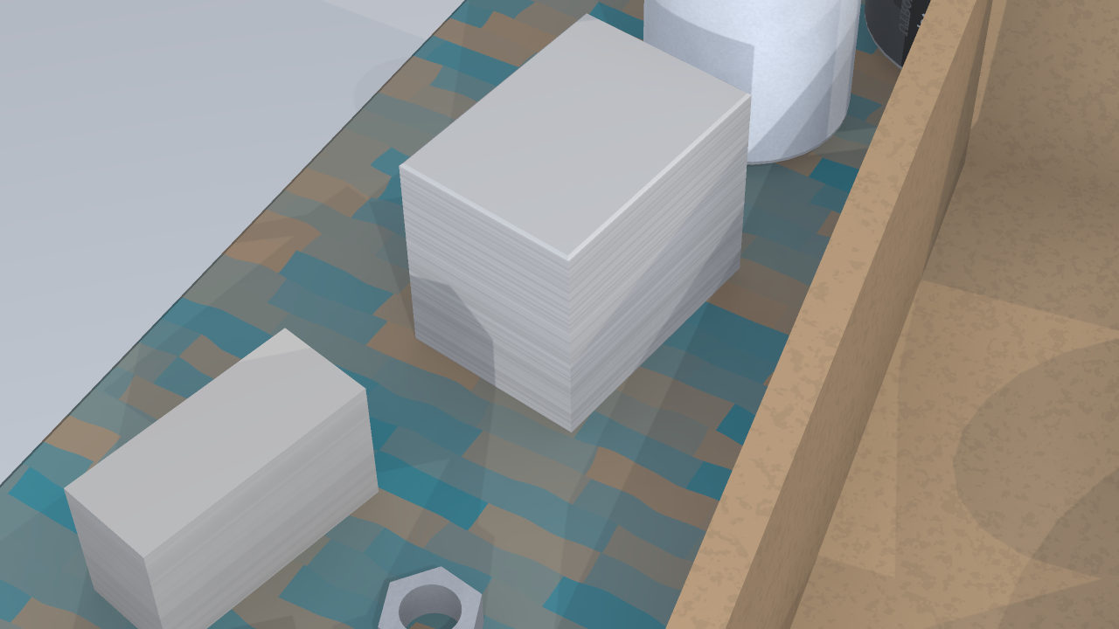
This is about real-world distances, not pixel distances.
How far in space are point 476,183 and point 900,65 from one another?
152 mm

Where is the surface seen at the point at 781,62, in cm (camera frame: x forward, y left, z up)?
(50.2, -5.3, 6.0)

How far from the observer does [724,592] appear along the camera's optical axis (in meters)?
0.35

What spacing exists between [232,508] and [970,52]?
0.629 ft

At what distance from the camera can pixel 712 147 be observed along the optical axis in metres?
0.46

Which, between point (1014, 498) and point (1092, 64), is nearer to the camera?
point (1014, 498)

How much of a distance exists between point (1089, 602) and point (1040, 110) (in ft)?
0.42

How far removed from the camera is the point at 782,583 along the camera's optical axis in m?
0.40

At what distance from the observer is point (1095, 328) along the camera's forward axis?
48.8 cm

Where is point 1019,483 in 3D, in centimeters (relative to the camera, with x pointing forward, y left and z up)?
(45.8, -10.0, -3.7)

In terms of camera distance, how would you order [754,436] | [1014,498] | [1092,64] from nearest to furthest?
[754,436] < [1014,498] < [1092,64]

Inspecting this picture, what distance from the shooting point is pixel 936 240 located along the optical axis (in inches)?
20.00

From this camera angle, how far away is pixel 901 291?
46.6cm

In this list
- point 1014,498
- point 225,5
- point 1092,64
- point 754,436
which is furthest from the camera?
point 225,5

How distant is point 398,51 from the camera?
1.66 meters

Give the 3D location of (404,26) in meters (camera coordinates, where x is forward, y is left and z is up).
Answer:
(1.681, 0.123, 0.229)

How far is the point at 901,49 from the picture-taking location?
0.55 metres

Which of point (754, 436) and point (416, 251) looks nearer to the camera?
point (754, 436)

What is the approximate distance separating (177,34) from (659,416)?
1.27m

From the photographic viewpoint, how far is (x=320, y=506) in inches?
17.61

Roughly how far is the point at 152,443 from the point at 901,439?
16.3 centimetres

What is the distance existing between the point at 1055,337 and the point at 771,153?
85 millimetres
